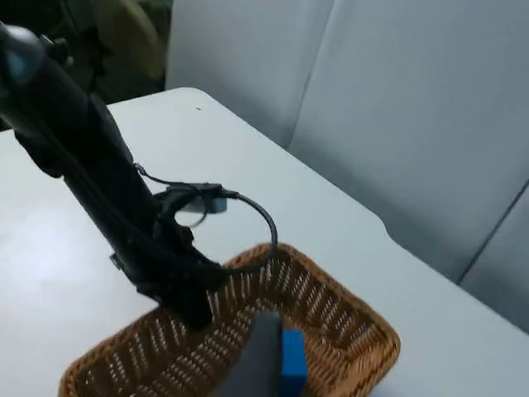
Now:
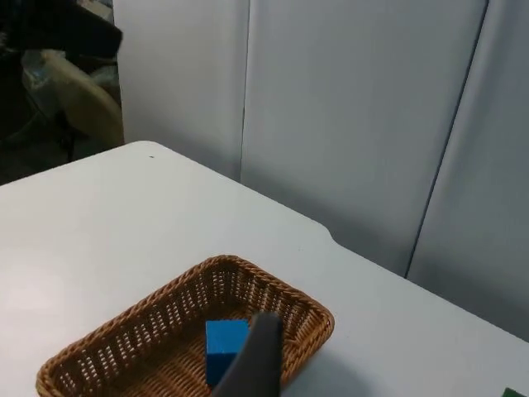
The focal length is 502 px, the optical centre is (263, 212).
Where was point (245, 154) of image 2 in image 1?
[300, 121]
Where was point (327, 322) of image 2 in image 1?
[393, 345]
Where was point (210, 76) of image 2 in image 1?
[274, 29]
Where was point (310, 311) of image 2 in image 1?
[371, 325]
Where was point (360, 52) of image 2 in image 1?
[461, 33]
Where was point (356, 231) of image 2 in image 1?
[412, 225]
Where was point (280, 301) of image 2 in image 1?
[335, 305]
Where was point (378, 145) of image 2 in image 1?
[459, 140]
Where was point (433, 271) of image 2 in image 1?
[491, 282]
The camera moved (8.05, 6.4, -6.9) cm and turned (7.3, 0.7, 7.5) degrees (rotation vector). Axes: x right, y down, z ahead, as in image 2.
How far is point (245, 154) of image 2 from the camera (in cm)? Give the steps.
Match in image 1: (300, 121)
Lens distortion: small
With the camera's turn undone = (300, 121) rotated by (-7.3, -0.7, -7.5) degrees = (285, 182)
Shift in x = 285 − 245 = 40 px
Pixels from centre = 285 − 263 = 22 px
Depth = (focal length × move right − pixels from centre × move ahead) ÷ shift = (502 × 8.05 − 22 × (-6.9)) ÷ 40 = (4041.1 − (-151.8)) ÷ 40 = 4192.9 ÷ 40 = 104.8 cm
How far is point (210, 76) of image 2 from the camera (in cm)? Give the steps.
Match in image 1: (274, 29)
Lens distortion: small
With the camera's turn undone = (274, 29) rotated by (-7.3, -0.7, -7.5) degrees = (249, 99)
Shift in x = 249 − 210 = 39 px
Pixels from centre = 249 − 263 = -14 px
Depth = (focal length × move right − pixels from centre × move ahead) ÷ shift = (502 × 8.05 − (-14) × (-6.9)) ÷ 39 = (4041.1 − 96.6) ÷ 39 = 3944.5 ÷ 39 = 101.1 cm
